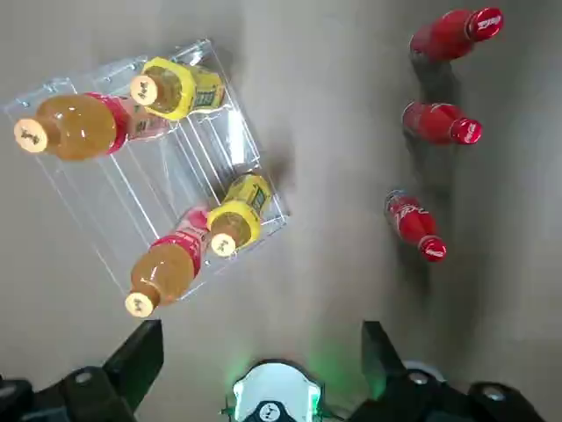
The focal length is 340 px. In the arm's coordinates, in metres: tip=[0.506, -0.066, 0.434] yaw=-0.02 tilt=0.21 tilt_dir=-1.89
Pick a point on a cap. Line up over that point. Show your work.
Cap: at (486, 21)
Where the gripper would land: (298, 160)
Error right in the picture ≈ 0.186 m
Error up in the picture ≈ 0.167 m
Picture right, in the arm's axes = (cos(yaw), sin(yaw)) = (cos(-0.02), sin(-0.02)) = (1.000, -0.020)
Picture up, in the arm's axes = (-sin(yaw), cos(yaw)) = (0.020, 1.000)
Move = error right × picture right + error up × picture up = 0.186 × (1.000, -0.020) + 0.167 × (0.020, 1.000) = (0.189, 0.163) m
Target = tip + move = (0.506, -0.066) + (0.189, 0.163) = (0.695, 0.097) m
Length of the move = √(0.189² + 0.163²) = 0.250 m
Lined up before the move (within 0.02 m)? 0.250 ≥ 0.02, so no
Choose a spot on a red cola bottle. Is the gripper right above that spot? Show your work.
Red cola bottle: at (410, 220)
Where the gripper would land: (298, 160)
Error right in the picture ≈ 0.158 m
Error up in the picture ≈ -0.060 m
Picture right, in the arm's axes = (cos(yaw), sin(yaw)) = (cos(-0.02), sin(-0.02)) = (1.000, -0.020)
Picture up, in the arm's axes = (-sin(yaw), cos(yaw)) = (0.020, 1.000)
Move = error right × picture right + error up × picture up = 0.158 × (1.000, -0.020) + (-0.060) × (0.020, 1.000) = (0.157, -0.063) m
Target = tip + move = (0.506, -0.066) + (0.157, -0.063) = (0.663, -0.129) m
Length of the move = √(0.157² + (-0.063)²) = 0.169 m
Lined up (within 0.02 m)? 0.169 ≥ 0.02, so no
